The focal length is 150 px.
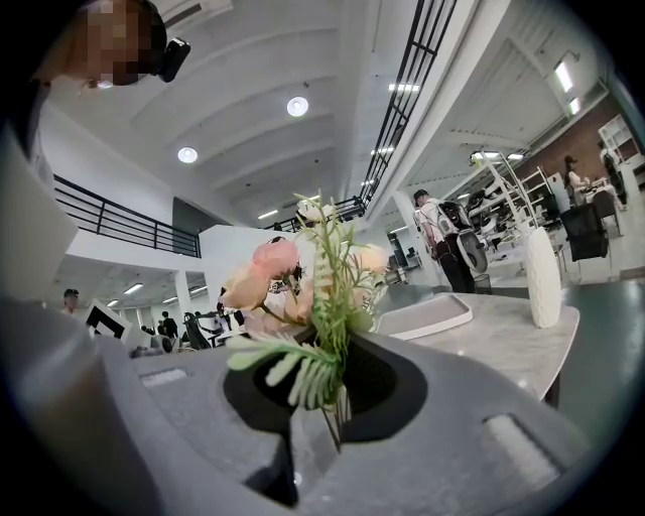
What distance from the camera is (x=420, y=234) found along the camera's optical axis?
291.5 centimetres

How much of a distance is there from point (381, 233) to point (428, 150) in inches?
183.29

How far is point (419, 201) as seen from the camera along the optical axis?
1.637 m

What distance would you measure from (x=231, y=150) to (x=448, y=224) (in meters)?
6.453

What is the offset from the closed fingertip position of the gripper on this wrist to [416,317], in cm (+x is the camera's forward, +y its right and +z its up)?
(38.7, 33.6, -18.1)

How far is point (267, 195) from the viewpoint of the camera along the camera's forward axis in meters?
7.200

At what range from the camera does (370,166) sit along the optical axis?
4.186 metres

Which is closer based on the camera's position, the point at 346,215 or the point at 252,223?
the point at 346,215

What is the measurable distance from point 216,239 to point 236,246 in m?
0.863

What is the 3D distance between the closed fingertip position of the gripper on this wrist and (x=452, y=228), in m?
1.691

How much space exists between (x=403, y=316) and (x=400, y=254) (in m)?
8.785

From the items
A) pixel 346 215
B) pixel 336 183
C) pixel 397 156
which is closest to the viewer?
pixel 397 156

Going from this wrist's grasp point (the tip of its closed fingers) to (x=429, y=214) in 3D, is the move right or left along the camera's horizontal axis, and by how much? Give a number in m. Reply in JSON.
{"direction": "right", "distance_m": 1.118}

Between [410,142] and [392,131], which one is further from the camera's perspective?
[392,131]

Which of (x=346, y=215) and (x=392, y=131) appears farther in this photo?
(x=346, y=215)

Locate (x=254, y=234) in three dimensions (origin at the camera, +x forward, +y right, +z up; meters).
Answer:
(3.970, -2.019, 0.564)

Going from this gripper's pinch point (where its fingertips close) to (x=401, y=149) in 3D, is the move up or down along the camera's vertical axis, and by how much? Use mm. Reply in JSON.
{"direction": "up", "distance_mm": 1971}

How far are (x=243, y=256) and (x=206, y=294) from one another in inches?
151.30

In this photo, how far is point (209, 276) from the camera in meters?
3.925

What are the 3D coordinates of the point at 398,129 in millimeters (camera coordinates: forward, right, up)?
(2509, 1496, 2638)

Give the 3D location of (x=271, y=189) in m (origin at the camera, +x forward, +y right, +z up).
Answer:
(7.007, -2.773, 3.217)

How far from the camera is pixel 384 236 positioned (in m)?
6.510

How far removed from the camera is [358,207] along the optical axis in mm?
6063

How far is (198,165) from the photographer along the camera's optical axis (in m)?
4.054

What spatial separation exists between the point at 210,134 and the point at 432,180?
22.760 ft

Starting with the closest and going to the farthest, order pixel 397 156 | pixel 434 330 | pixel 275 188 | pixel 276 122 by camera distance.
pixel 434 330 < pixel 397 156 < pixel 276 122 < pixel 275 188

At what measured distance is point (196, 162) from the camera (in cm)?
389.7
